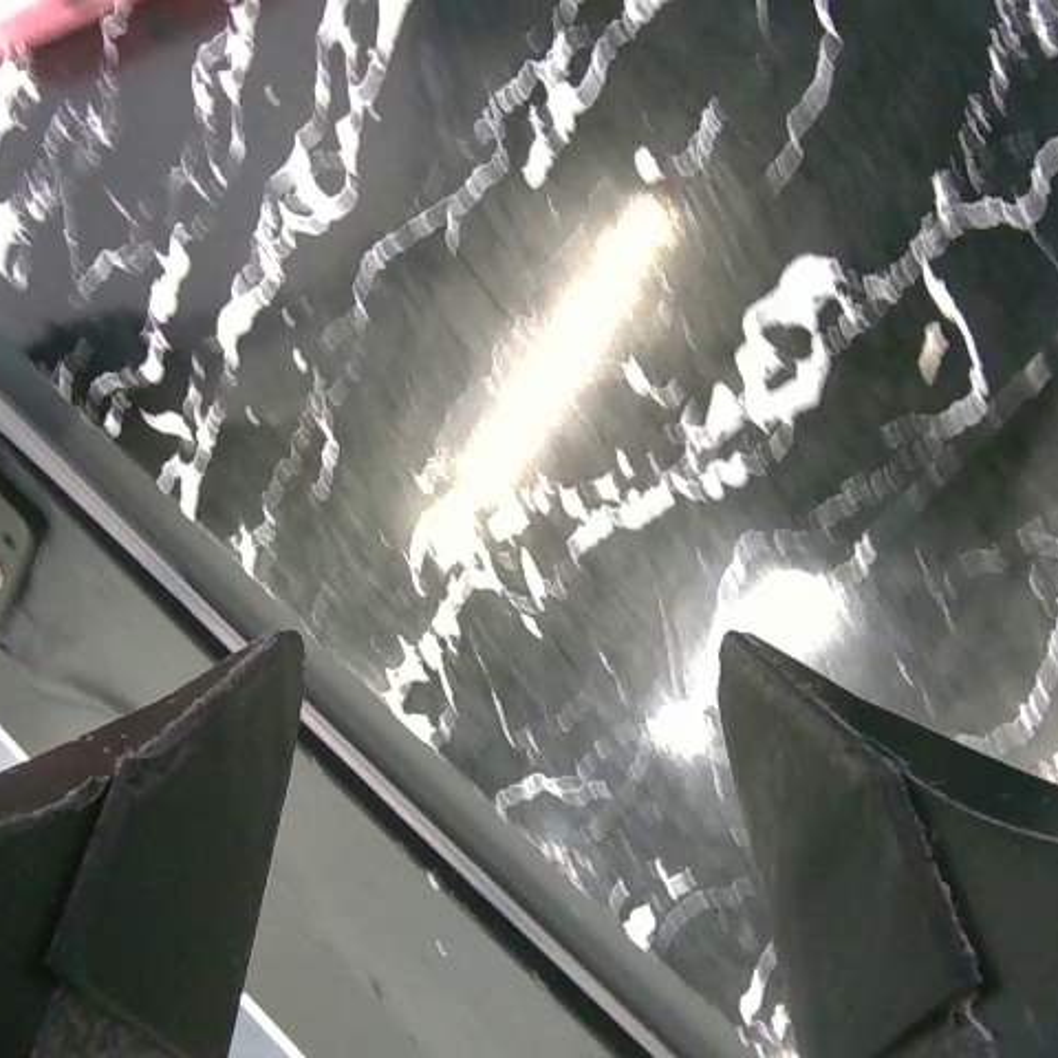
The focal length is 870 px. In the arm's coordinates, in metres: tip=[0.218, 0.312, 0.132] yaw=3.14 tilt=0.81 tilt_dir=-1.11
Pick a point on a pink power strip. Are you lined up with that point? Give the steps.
Pink power strip: pixel (16, 31)
Spot straight below the gripper: (683, 542)
Gap right in the picture ≈ -0.233 m
Gap up in the picture ≈ 0.172 m
Picture right, in the arm's axes = (cos(yaw), sin(yaw)) = (cos(3.14), sin(3.14)) = (-1.000, 0.002)
Picture up, in the arm's axes = (-sin(yaw), cos(yaw)) = (-0.002, -1.000)
Move = gap right · picture right + gap up · picture up = -0.233 · (-1.000, 0.002) + 0.172 · (-0.002, -1.000) = (0.233, -0.172) m
Target = tip + move = (0.218, 0.312) + (0.233, -0.172) = (0.451, 0.140) m
Distance to move = √(0.233² + (-0.172)²) = 0.290 m
Lined up (within 0.02 m)? 0.290 ≥ 0.02, so no
